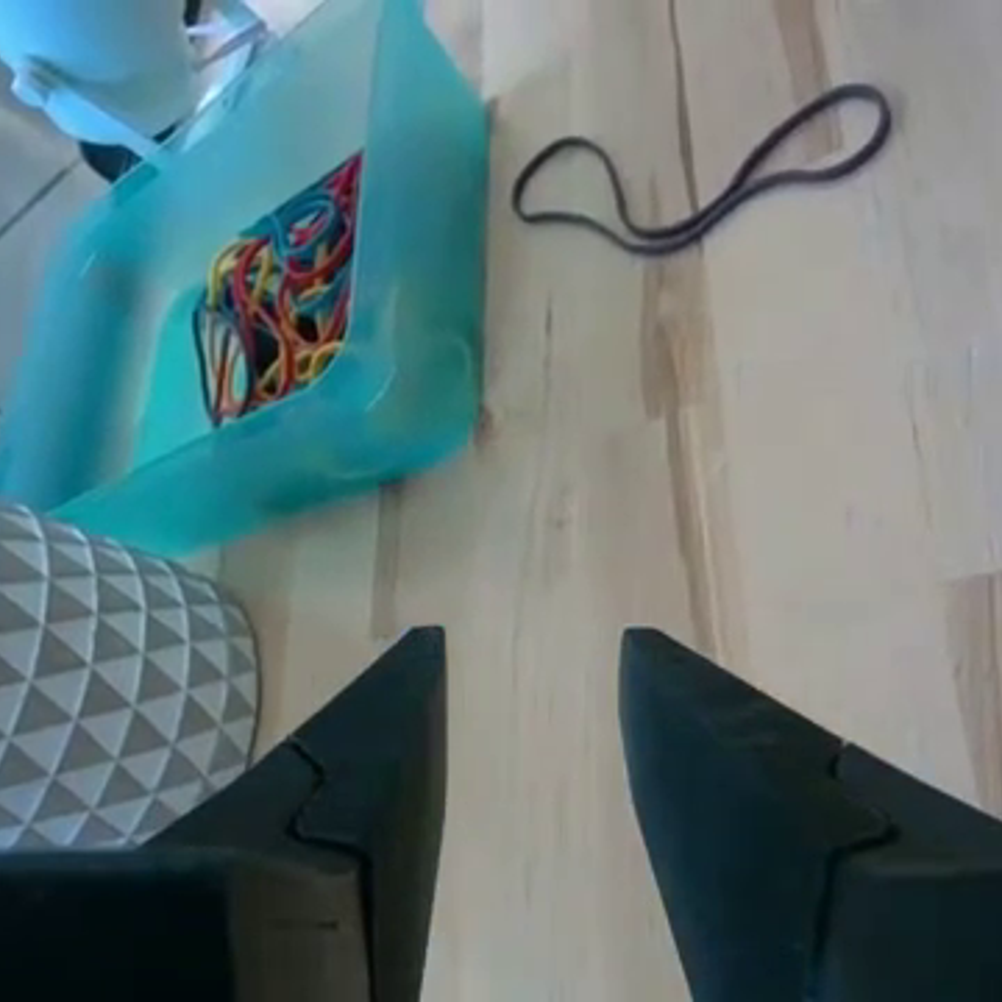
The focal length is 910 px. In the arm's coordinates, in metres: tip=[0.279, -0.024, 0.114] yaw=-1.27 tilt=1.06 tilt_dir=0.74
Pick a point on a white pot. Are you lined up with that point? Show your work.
White pot: pixel (65, 711)
Going straight down, the gripper lands at: (838, 835)
Offset right in the image ≈ -0.198 m
Offset up in the image ≈ 0.050 m
Image right, in the arm's axes = (cos(yaw), sin(yaw)) = (cos(-1.27), sin(-1.27)) = (0.296, -0.955)
Image up, in the arm's axes = (-sin(yaw), cos(yaw)) = (0.955, 0.296)
Move = offset right * image right + offset up * image up = -0.198 * (0.296, -0.955) + 0.050 * (0.955, 0.296) = (-0.011, 0.204) m
New position = tip + move = (0.279, -0.024) + (-0.011, 0.204) = (0.268, 0.180) m
Length of the move = sqrt((-0.011)^2 + 0.204^2) = 0.204 m
Lined up (within 0.02 m)? 0.204 >= 0.02, so no
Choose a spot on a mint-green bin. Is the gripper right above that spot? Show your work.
Mint-green bin: pixel (299, 455)
Going straight down, the gripper lands at: (838, 835)
Offset right in the image ≈ -0.133 m
Offset up in the image ≈ 0.131 m
Image right, in the arm's axes = (cos(yaw), sin(yaw)) = (cos(-1.27), sin(-1.27)) = (0.296, -0.955)
Image up, in the arm's axes = (-sin(yaw), cos(yaw)) = (0.955, 0.296)
Move = offset right * image right + offset up * image up = -0.133 * (0.296, -0.955) + 0.131 * (0.955, 0.296) = (0.086, 0.166) m
New position = tip + move = (0.279, -0.024) + (0.086, 0.166) = (0.365, 0.142) m
Length of the move = sqrt(0.086^2 + 0.166^2) = 0.187 m
Lined up (within 0.02 m)? 0.187 >= 0.02, so no
